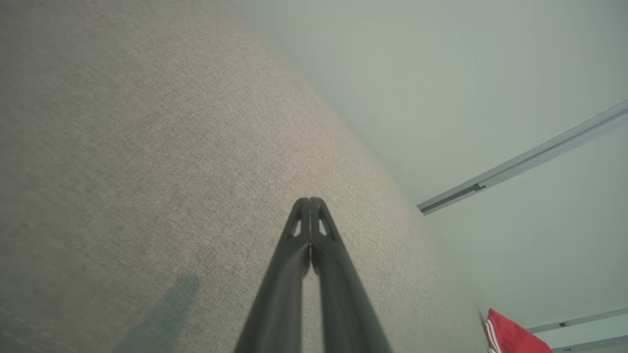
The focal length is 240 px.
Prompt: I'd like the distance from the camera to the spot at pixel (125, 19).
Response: 19.6cm

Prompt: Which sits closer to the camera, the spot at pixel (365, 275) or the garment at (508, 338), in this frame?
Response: the spot at pixel (365, 275)

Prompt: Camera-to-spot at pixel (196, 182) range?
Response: 17.1cm

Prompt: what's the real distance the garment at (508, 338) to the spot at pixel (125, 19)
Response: 74.1cm

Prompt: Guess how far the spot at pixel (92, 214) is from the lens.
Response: 12.6cm

